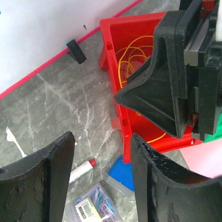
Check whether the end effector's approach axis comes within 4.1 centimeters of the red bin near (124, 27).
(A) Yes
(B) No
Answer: A
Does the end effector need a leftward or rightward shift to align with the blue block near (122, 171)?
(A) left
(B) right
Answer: B
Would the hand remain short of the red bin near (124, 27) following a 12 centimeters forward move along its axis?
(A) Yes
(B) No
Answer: A
